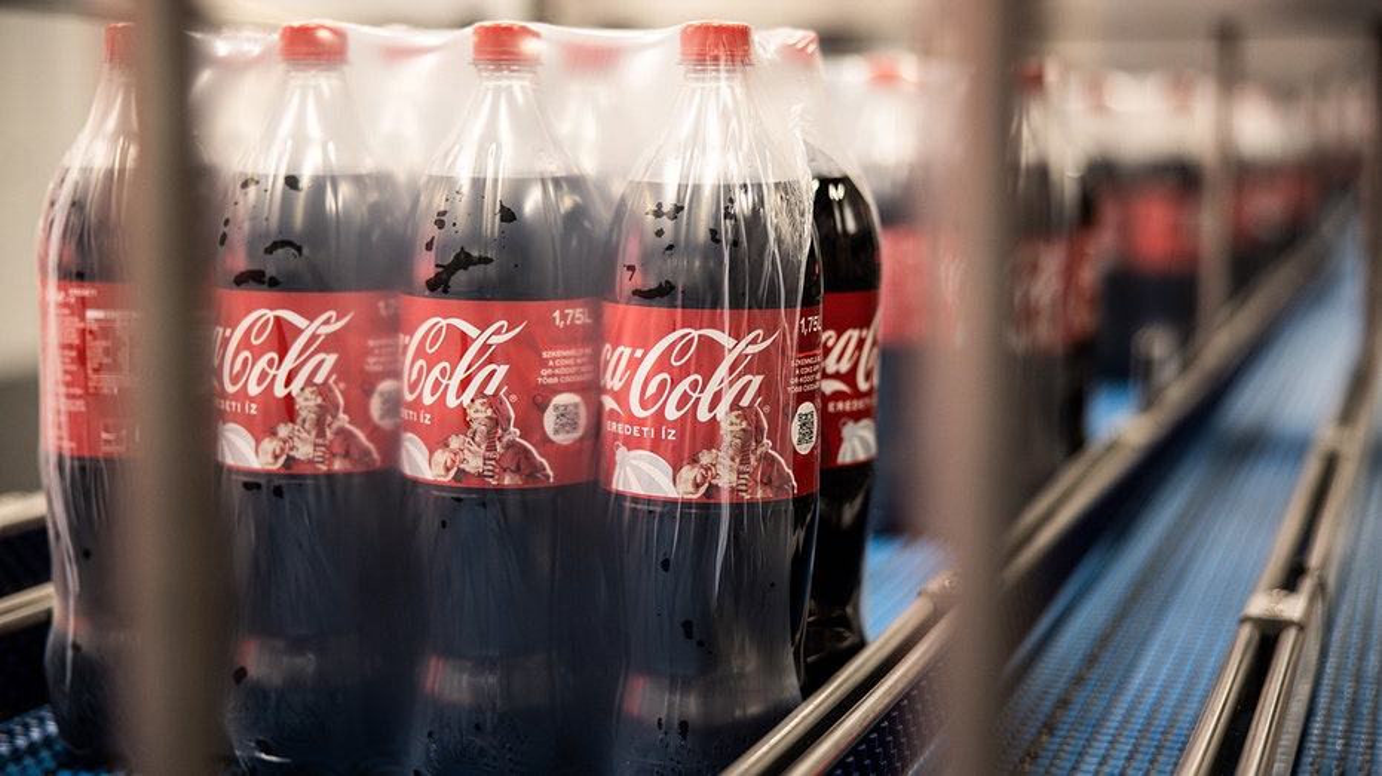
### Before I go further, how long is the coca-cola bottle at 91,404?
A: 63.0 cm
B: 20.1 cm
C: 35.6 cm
C

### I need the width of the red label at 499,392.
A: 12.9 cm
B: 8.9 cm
B

